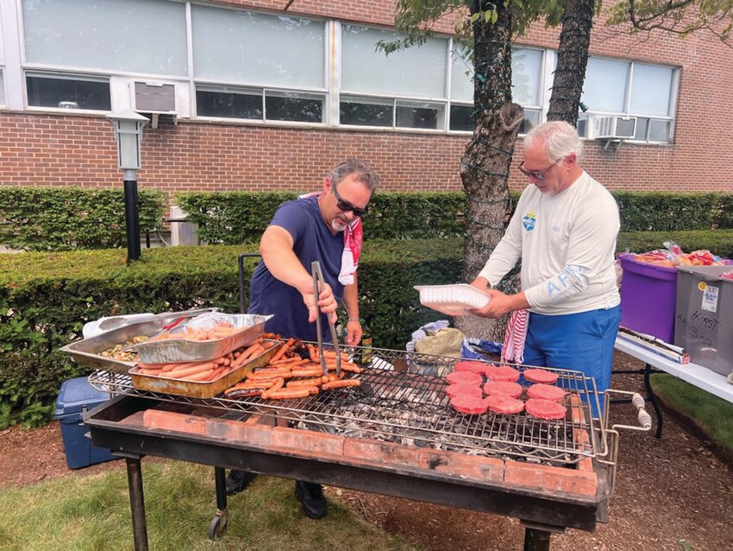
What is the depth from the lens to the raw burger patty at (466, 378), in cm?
221.7
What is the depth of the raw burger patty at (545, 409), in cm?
190.5
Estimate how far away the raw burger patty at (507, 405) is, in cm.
194.6
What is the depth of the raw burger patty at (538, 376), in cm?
223.4
